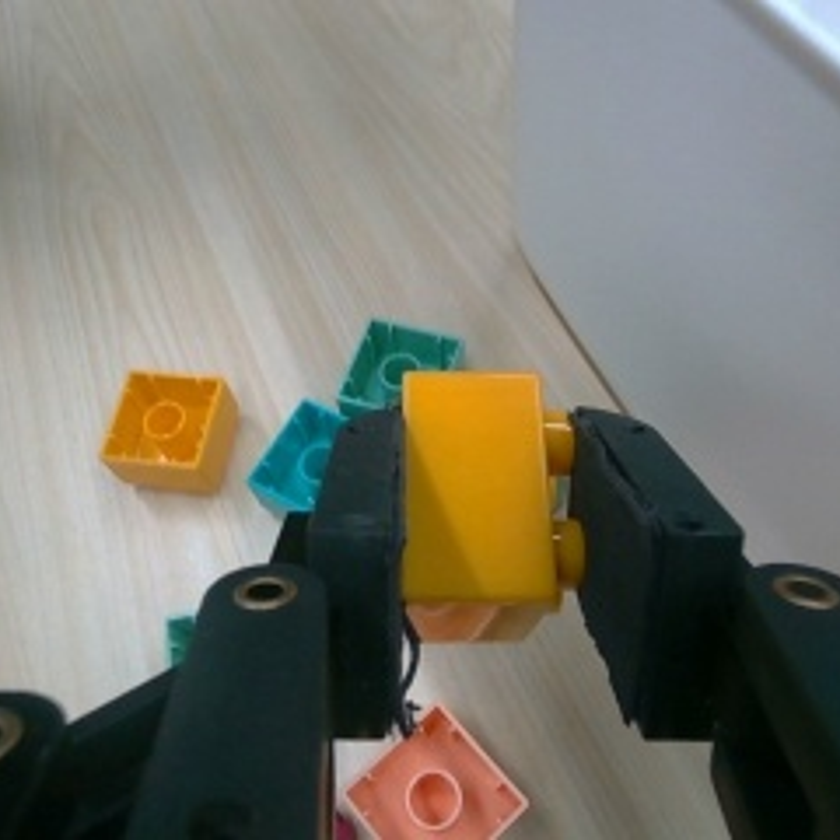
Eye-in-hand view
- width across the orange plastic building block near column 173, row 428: 0.036 m
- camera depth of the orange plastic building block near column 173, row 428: 0.240 m
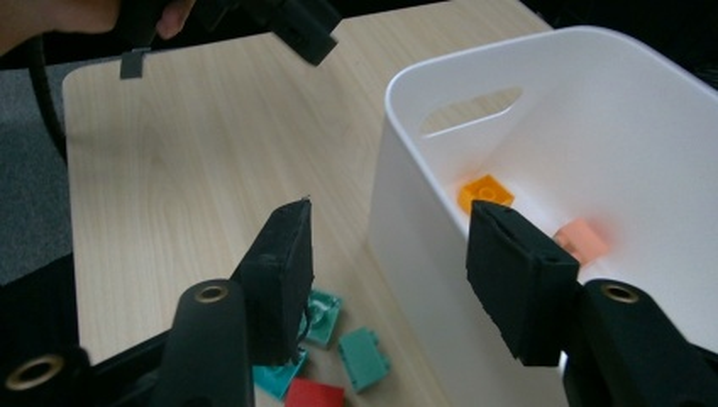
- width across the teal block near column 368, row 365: 0.020 m
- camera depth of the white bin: 0.263 m
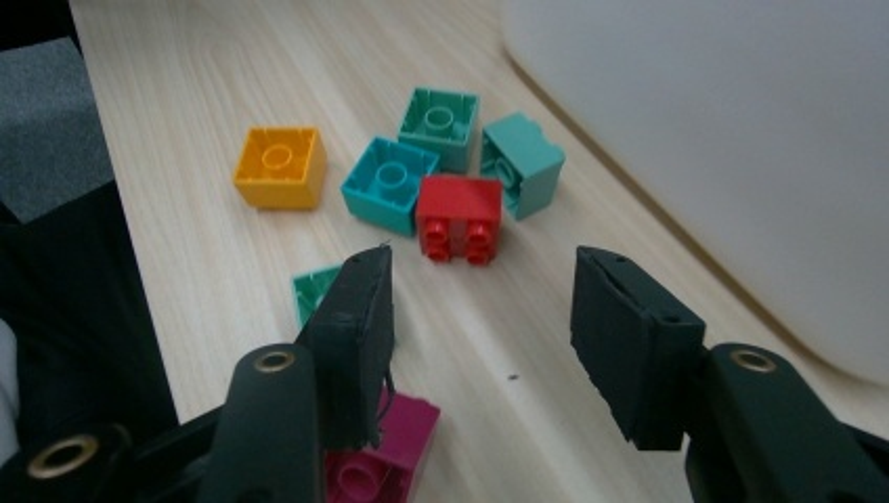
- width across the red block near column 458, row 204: 0.031 m
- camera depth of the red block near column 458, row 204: 0.171 m
